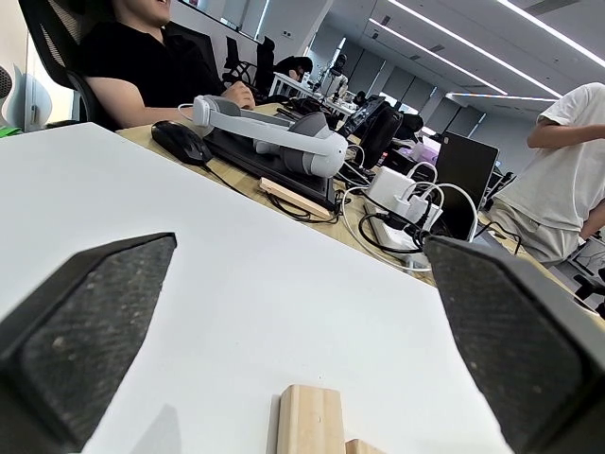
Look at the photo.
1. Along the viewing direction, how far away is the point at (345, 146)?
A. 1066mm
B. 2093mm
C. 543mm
C.
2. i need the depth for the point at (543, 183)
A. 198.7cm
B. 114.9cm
B.
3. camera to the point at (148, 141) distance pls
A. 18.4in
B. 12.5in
A.
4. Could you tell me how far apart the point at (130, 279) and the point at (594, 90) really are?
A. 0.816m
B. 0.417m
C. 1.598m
C.
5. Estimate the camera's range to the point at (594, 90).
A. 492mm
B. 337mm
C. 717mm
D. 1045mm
D.
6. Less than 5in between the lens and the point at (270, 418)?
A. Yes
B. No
B.
